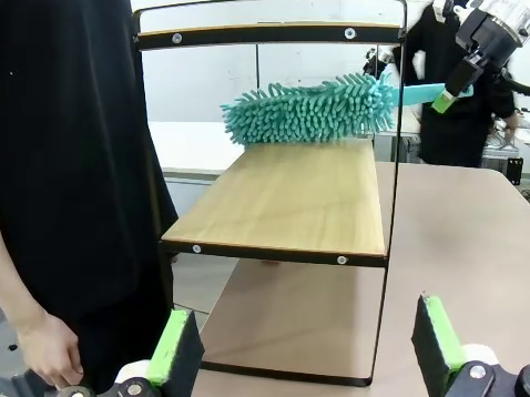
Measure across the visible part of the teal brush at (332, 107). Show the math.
Actual span ≈ 29.3 cm
Opposite edges: (226, 121), (397, 100)
Apparent span = sqrt((397 - 226)^2 + (121 - 100)^2) = 172 px
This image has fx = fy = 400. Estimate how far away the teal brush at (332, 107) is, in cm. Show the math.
Depth = focal length * actual span / apparent span = 400 * 29.3 / 172 = 68.1 cm
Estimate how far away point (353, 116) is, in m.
0.647
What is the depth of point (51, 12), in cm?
40.6
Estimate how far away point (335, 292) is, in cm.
53.9
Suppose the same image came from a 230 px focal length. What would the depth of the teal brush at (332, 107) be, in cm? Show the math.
Depth = focal length * actual span / apparent span = 230 * 29.3 / 172 = 39.2 cm
